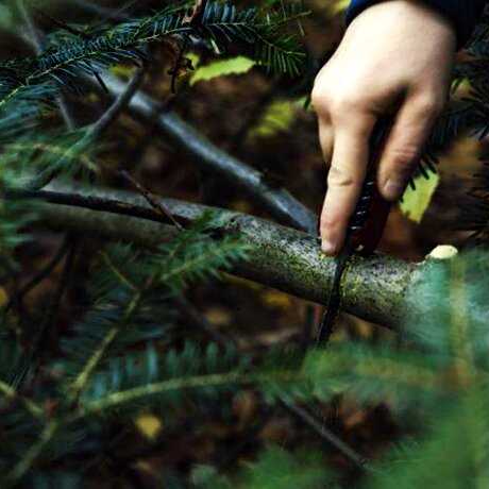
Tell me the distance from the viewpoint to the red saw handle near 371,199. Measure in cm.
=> approximately 61.1 centimetres
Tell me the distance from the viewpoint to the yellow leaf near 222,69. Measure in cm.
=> approximately 81.3 centimetres
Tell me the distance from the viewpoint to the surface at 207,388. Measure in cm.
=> approximately 43.6 centimetres
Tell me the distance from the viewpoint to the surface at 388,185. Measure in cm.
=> approximately 60.7 centimetres
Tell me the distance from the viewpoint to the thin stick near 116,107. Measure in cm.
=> approximately 72.6 centimetres
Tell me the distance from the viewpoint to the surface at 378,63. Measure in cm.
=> approximately 58.5 centimetres
